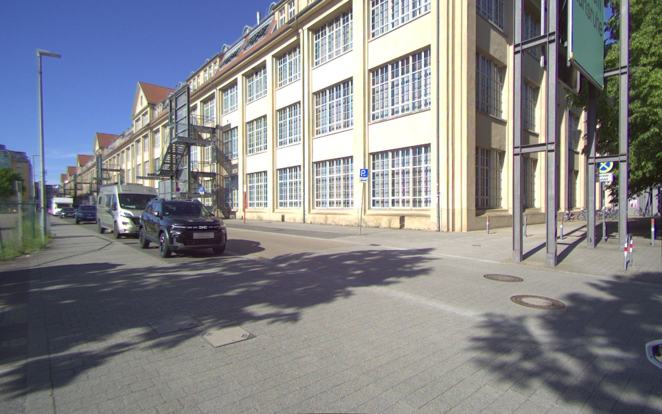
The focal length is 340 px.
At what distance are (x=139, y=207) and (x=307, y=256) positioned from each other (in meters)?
10.1

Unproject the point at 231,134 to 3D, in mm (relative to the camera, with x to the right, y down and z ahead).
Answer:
(-11669, -8277, 38892)

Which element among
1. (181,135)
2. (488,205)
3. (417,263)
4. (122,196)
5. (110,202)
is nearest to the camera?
(417,263)

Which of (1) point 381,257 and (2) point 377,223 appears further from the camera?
(2) point 377,223

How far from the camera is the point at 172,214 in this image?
10.2 meters

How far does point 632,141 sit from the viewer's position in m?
13.3

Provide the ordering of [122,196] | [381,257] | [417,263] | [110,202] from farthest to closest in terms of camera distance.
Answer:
[122,196], [110,202], [381,257], [417,263]

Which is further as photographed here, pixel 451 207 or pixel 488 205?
pixel 488 205

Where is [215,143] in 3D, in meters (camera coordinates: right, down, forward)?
(-14.14, -7.63, 40.62)

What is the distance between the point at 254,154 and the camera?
3455 cm

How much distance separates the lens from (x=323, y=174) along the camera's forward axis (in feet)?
86.1

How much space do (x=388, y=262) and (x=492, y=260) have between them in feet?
10.7

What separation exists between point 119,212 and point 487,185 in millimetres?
19943

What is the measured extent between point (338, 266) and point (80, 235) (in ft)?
45.4

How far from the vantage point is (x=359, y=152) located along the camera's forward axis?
22338 millimetres

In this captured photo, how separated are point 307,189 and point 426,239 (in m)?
14.7

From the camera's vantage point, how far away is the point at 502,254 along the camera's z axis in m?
10.2

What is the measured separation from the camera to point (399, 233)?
1636 centimetres

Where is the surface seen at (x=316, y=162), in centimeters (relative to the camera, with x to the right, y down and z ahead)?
(-134, -355, 2686)

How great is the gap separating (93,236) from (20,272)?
9.13 meters

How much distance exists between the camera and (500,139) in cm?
2160

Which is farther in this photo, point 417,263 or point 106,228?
point 106,228

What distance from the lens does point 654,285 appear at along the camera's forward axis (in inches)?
265
